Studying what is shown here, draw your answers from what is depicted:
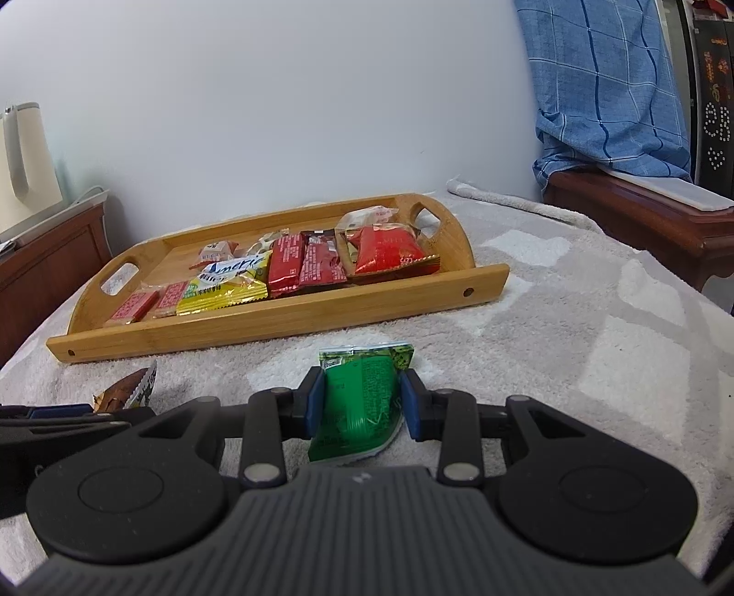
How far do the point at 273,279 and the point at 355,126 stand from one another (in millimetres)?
479

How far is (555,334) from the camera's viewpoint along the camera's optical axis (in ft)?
0.649

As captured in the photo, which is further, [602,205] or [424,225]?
[602,205]

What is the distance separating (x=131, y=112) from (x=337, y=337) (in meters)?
0.713

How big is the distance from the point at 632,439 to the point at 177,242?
514mm

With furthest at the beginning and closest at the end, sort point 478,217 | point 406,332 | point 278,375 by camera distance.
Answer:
point 478,217 > point 406,332 > point 278,375

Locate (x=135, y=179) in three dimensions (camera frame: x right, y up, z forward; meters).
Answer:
(-0.509, 0.252, 0.608)

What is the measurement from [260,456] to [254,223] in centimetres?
40.1

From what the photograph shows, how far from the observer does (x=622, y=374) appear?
0.522 feet

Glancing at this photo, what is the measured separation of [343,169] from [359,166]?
0.033 m

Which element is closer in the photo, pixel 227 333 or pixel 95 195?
pixel 227 333

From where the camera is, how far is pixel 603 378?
0.525 feet

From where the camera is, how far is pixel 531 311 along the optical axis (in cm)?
22.1

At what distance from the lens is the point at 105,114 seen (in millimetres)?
522

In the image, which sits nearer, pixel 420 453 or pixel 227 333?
pixel 420 453

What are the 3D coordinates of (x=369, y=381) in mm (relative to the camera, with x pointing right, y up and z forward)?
(2, -36, 136)

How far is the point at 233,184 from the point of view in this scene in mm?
642

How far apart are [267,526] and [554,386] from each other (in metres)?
0.170

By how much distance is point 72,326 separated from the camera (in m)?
0.217

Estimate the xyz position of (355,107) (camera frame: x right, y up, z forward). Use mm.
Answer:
(-16, 357, 589)

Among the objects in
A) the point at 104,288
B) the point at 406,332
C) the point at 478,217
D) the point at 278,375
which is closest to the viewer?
the point at 278,375

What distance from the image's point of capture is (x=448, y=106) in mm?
592

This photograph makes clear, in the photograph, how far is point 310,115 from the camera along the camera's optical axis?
591mm
